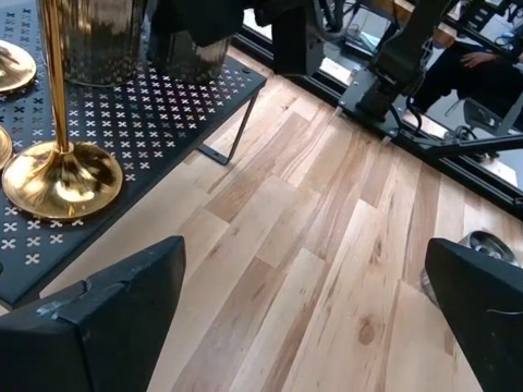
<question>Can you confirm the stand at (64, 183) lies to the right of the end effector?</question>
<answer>Nope</answer>
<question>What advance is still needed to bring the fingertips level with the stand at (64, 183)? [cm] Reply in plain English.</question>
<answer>The stand at (64, 183) is 10.5 cm ahead.</answer>
